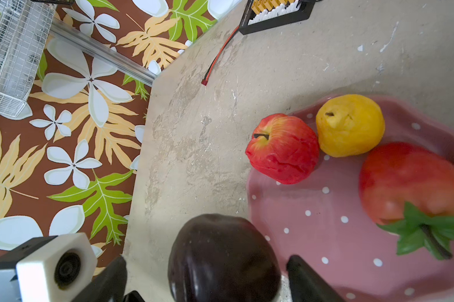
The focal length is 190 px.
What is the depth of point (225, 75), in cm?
41.1
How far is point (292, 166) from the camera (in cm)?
20.1
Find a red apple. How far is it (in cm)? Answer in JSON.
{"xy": [283, 146], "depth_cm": 19.2}
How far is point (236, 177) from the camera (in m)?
0.33
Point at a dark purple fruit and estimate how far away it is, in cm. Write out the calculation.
Position in the image: (223, 265)
Edge pixels: (168, 272), (280, 272)
Span in the image = 280 - 168 = 112 px
Physical span: about 5.6 cm
Depth = focal length * physical span / span in the image = 190 * 5.6 / 112 = 9.5 cm
